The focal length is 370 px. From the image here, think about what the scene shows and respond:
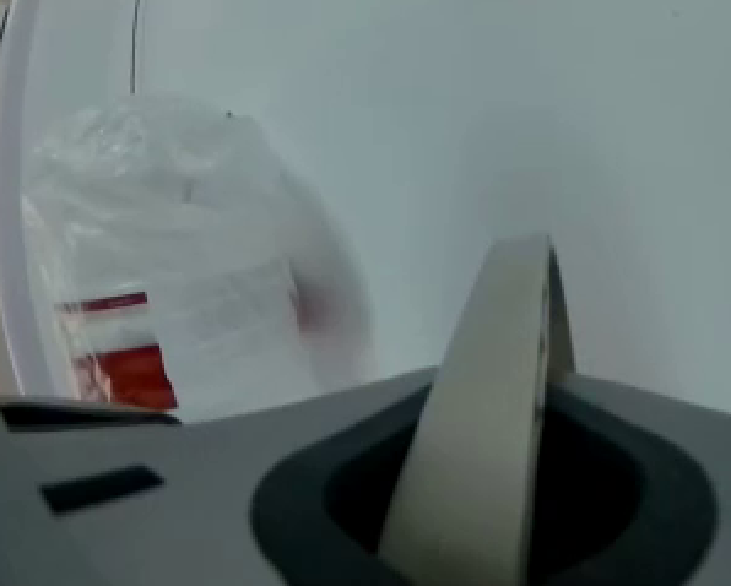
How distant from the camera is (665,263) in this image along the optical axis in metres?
0.241

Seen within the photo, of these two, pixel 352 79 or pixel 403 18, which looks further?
pixel 352 79

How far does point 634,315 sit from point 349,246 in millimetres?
306

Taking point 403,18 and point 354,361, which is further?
point 354,361

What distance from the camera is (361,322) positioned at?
45.0 centimetres

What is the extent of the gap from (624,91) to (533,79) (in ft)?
0.273

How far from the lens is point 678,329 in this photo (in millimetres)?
249

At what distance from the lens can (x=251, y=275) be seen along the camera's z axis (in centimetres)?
36.2

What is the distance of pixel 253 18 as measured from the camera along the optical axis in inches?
18.07

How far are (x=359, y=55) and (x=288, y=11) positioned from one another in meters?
0.156

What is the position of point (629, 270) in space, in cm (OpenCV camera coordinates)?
(21.8, -0.8, 26.2)

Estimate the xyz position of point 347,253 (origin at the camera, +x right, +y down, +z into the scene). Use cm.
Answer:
(-2.2, -4.4, 43.9)

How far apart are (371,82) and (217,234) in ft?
0.729

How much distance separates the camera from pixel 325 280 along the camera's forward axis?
18.48 inches

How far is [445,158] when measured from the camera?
0.336 meters

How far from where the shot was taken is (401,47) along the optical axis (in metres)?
0.332

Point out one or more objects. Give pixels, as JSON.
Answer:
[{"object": "flat beige strip", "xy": [484, 425]}]

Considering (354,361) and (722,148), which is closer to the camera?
(722,148)
